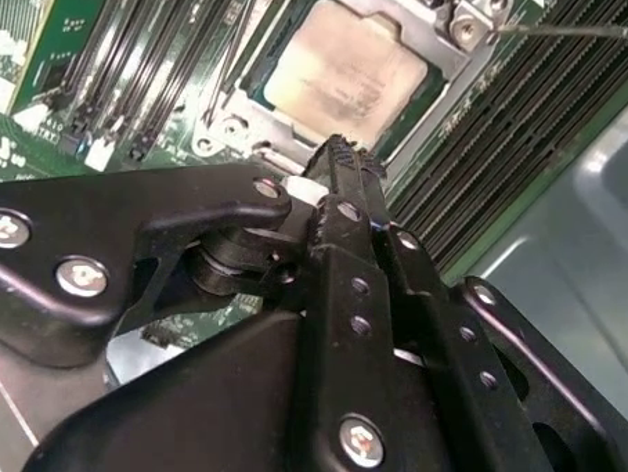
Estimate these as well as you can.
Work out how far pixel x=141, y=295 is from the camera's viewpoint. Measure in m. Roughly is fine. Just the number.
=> 0.09
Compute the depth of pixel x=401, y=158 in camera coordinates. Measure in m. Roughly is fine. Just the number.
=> 0.20
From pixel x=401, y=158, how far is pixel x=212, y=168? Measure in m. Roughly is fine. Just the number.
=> 0.10
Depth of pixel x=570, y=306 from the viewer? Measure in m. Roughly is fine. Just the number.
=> 0.18
